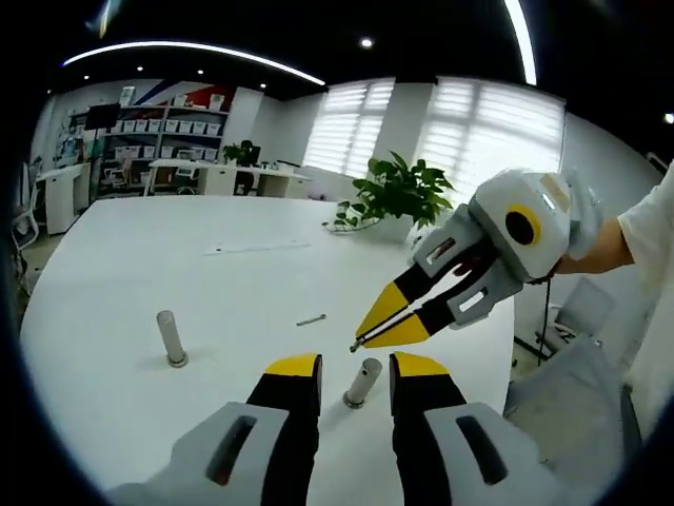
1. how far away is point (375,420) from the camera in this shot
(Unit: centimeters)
~19.2 centimeters
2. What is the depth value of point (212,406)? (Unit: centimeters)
~14.7 centimeters
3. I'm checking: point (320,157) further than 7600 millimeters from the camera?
no
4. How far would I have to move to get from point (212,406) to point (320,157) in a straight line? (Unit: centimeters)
~423.9 centimeters
